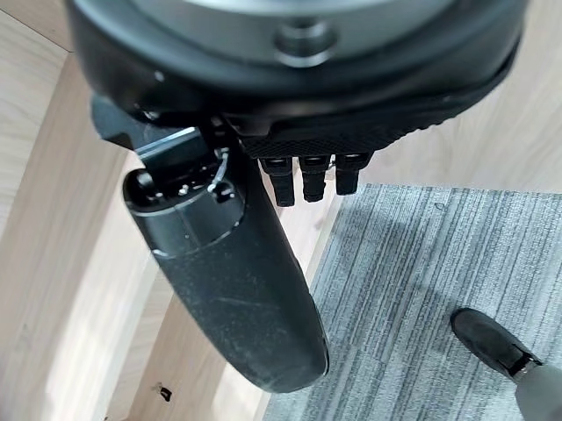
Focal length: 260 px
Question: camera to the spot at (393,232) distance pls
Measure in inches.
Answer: about 22.8 inches

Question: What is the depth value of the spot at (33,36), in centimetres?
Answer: about 35.4 centimetres

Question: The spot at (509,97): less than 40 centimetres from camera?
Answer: yes

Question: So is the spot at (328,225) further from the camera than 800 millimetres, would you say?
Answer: no

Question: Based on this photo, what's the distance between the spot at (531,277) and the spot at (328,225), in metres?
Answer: about 0.367 metres

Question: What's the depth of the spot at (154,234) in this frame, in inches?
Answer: about 2.7 inches

